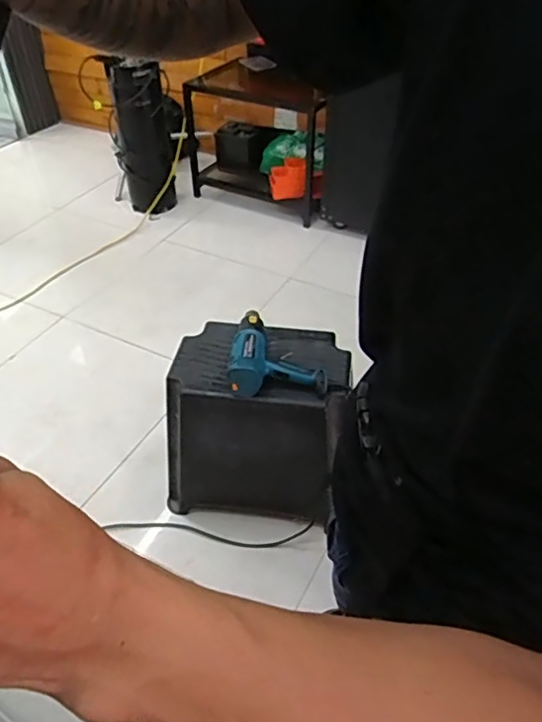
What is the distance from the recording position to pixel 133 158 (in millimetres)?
2263

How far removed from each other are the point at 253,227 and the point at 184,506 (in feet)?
4.48

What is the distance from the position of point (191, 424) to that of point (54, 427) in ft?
2.04

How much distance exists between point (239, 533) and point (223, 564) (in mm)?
81

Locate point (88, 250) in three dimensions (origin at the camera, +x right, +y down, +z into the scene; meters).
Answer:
(-0.736, -0.445, 2.308)

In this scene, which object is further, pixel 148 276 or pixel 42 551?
pixel 148 276

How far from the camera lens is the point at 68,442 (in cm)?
162.4

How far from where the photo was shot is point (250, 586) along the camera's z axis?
1.29m

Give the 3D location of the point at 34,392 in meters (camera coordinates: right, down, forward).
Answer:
(-0.728, 0.096, 1.758)

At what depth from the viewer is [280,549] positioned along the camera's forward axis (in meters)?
1.34

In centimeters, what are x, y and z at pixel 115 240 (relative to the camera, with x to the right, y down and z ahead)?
(-64.6, -49.8, 237.1)

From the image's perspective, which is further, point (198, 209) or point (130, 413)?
point (198, 209)

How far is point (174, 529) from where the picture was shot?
1410 mm

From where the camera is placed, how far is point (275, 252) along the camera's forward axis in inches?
89.36

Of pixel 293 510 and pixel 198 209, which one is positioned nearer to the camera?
pixel 293 510

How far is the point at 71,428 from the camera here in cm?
166.1

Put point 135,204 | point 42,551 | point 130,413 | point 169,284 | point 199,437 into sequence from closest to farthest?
point 42,551, point 199,437, point 130,413, point 169,284, point 135,204

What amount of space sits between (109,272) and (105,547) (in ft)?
7.05

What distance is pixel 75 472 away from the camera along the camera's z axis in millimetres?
1522

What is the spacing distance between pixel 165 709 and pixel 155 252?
224.7 centimetres

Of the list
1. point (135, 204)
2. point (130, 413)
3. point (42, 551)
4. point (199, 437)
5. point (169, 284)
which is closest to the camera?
point (42, 551)

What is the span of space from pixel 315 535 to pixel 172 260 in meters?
1.34

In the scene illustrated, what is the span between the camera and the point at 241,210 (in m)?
2.49
